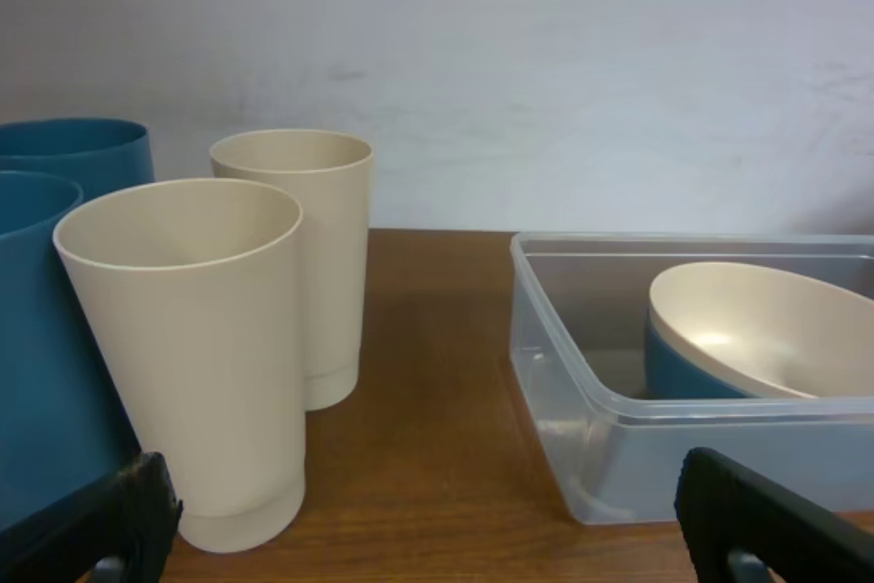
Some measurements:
Input: How far in front of the end effector tip, along its axis, is the container at 853,451?
Output: 12.8 centimetres
Input: Which way, and how far, should the hand shift sideways to be centered on the container at 853,451?
Output: 21.1 centimetres to the right
